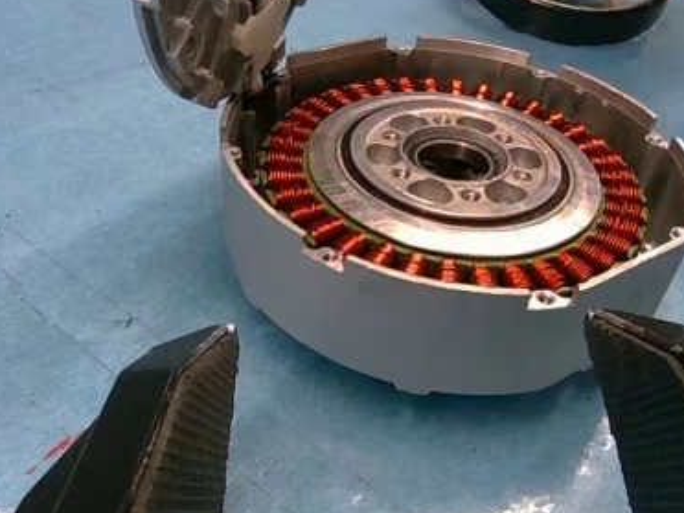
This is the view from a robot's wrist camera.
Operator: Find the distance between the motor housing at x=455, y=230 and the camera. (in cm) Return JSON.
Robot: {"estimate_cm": 13.0}
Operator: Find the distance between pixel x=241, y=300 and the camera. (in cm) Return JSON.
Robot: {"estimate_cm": 14.7}
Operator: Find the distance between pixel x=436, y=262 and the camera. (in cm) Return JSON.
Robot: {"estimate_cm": 12.5}
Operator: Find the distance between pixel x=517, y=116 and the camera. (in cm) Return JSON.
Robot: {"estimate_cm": 16.1}
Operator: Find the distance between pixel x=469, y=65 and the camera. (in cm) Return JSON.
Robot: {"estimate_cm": 17.3}
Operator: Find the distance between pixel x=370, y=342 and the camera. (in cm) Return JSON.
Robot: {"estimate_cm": 11.7}
